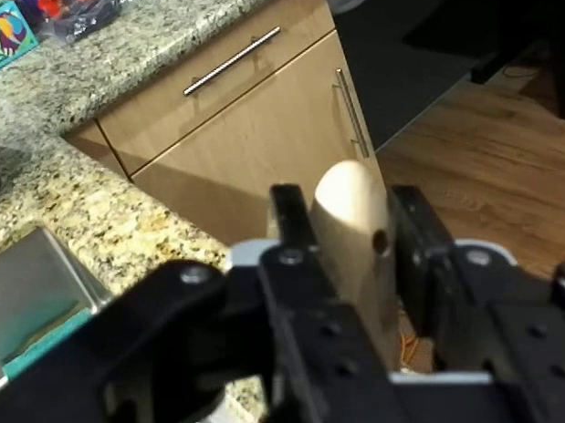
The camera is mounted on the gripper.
Operator: What's the camera depth reading for the spot at column 62, row 114? Write numbers in words.
Robot: ninety centimetres
Operator: How far is the spot at column 238, row 136 from the spot at column 242, row 233? Write numbers in words.
Robot: nineteen centimetres
Operator: Say how far the spot at column 62, row 114 is from the spot at column 410, row 91. Write numbers in words.
Robot: one hundred forty-six centimetres
Operator: Distance of the spot at column 242, row 233 from the lens? Write numbers in words.
Robot: one hundred twenty-one centimetres
Operator: Is the distance from the camera to the spot at column 410, row 91 greater than the distance to the spot at column 238, row 136?
Robot: yes
Operator: What's the spatial distance between the spot at column 61, row 77 and the spot at column 326, row 123? Write numbers in words.
Robot: forty-eight centimetres
